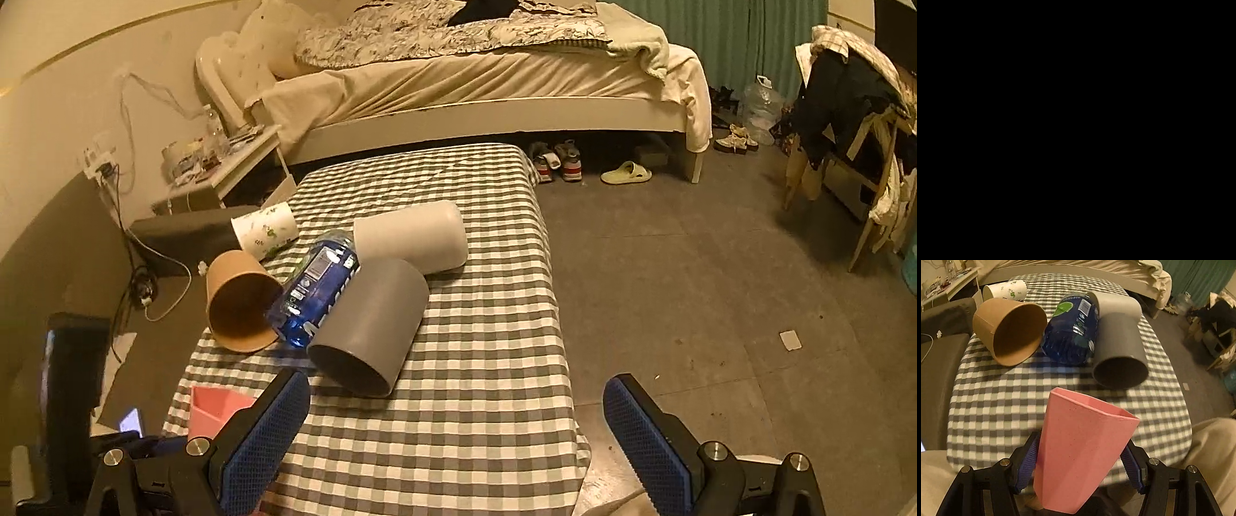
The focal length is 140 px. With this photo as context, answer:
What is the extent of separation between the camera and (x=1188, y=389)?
37.76 inches

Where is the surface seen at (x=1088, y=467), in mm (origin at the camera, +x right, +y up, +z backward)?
(6, -50, -81)

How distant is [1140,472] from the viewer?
0.06 m

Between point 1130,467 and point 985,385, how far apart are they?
190mm

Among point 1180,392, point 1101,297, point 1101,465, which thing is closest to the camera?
point 1101,465

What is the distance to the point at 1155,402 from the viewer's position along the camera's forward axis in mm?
202

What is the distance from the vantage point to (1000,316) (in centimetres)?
12.2

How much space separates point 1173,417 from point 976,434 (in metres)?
0.29

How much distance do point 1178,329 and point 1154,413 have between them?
196.4 centimetres

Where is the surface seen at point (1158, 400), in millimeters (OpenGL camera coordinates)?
(131, -18, -206)

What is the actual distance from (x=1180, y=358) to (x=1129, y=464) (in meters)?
1.46

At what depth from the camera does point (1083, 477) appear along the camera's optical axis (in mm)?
82

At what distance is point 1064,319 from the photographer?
15.8 cm

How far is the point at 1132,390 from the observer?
20.4cm

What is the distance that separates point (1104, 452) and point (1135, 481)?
0.03m

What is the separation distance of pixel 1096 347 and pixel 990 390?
0.484 ft

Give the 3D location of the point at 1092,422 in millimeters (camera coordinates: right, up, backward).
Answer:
(8, -19, -78)

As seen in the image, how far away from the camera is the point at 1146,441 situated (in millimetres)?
170

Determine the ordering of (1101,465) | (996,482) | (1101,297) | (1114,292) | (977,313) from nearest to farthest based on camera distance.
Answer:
1. (996,482)
2. (1101,465)
3. (977,313)
4. (1101,297)
5. (1114,292)

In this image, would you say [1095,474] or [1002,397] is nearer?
[1095,474]

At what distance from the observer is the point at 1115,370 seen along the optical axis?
202 mm

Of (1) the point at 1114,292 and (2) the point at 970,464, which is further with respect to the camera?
(1) the point at 1114,292

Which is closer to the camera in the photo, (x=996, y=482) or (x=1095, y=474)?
(x=996, y=482)
